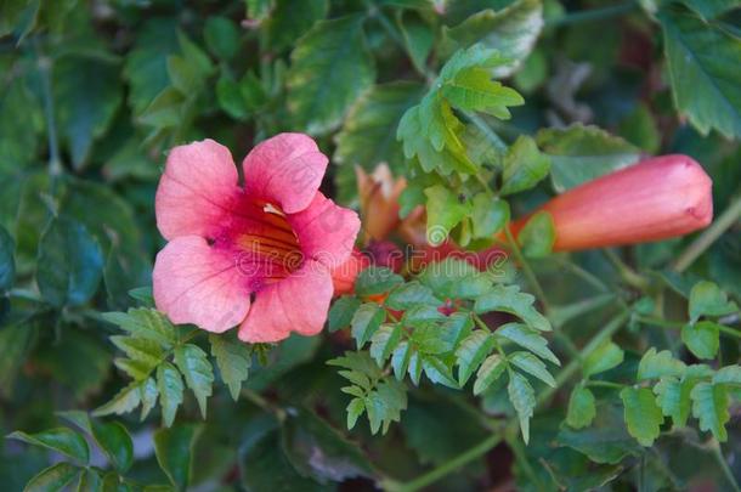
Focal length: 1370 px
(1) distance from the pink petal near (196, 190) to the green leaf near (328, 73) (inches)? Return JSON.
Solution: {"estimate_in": 3.2}
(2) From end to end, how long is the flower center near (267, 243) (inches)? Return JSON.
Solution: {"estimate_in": 0.8}
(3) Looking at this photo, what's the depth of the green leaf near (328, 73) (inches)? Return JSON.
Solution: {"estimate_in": 15.5}
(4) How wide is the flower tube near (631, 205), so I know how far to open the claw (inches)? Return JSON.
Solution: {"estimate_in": 0.8}
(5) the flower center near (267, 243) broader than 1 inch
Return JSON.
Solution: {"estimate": false}
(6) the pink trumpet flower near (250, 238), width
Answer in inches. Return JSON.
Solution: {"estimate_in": 1.8}
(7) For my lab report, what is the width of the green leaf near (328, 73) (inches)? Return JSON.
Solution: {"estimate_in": 0.9}
